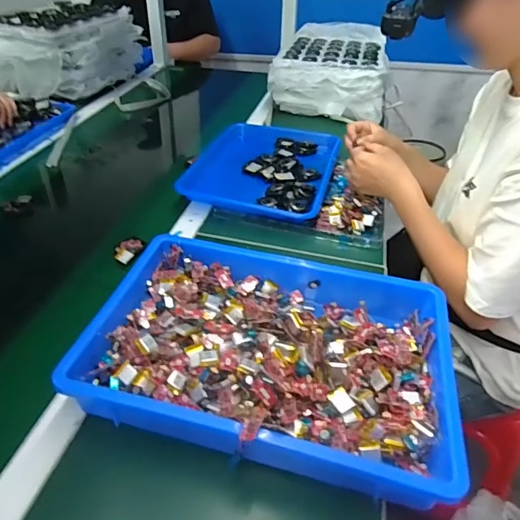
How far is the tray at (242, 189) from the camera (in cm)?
88.3
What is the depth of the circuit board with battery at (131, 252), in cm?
67.1
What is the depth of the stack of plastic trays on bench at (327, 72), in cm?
120.5
